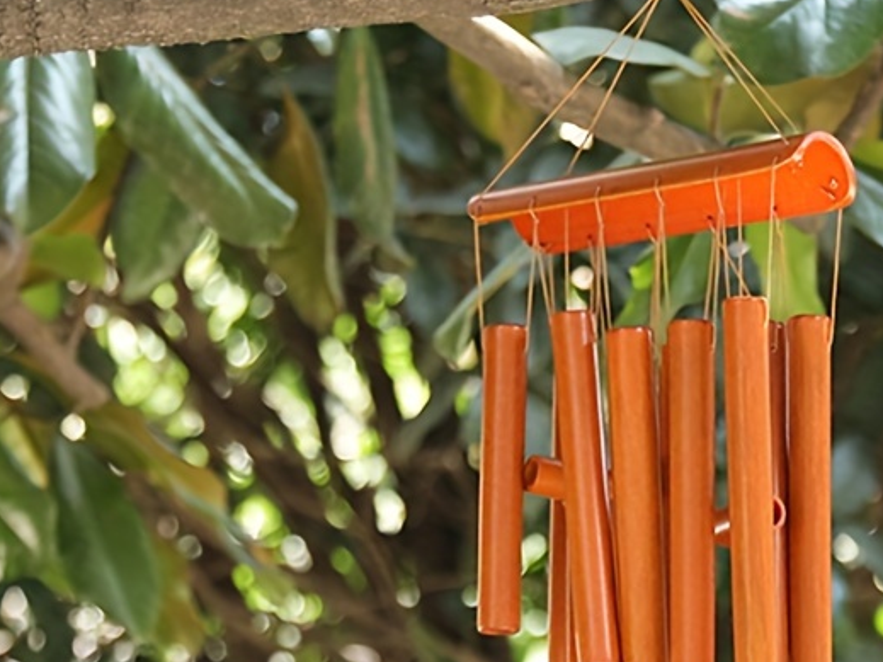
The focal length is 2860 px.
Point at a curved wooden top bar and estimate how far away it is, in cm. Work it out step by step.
Pixel: (676, 196)
Endpoints: (478, 223), (853, 169)
Span in the image = sqrt((853 - 478)^2 + (223 - 169)^2) = 379 px
Real span ≈ 18.3 cm
Distance from the camera = focal length * real span / span in the image = 2860 * 18.3 / 379 = 138.1 cm
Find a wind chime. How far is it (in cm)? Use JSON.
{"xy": [672, 557], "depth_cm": 135.6}
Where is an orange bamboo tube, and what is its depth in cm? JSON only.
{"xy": [751, 550], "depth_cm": 132.6}
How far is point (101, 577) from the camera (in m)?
1.78
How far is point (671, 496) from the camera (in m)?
1.36
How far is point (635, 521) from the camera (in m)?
1.36
